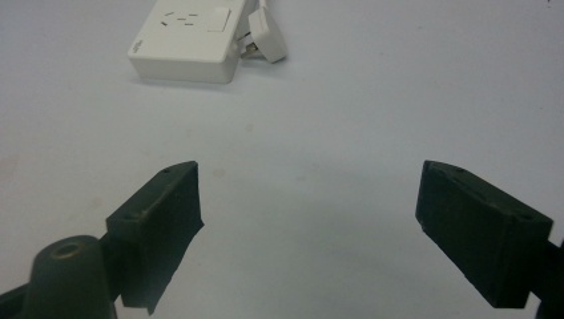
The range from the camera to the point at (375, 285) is 16.5 centimetres.
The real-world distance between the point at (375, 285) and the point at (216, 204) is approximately 11.1 centimetres.
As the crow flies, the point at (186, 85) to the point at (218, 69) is 3.6 centimetres.
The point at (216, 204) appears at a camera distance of 19.6 centimetres.
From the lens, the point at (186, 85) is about 25.1 centimetres away.
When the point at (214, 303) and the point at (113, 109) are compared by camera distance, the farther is the point at (113, 109).
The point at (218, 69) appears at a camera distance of 23.6 centimetres.
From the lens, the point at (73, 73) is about 27.1 centimetres away.
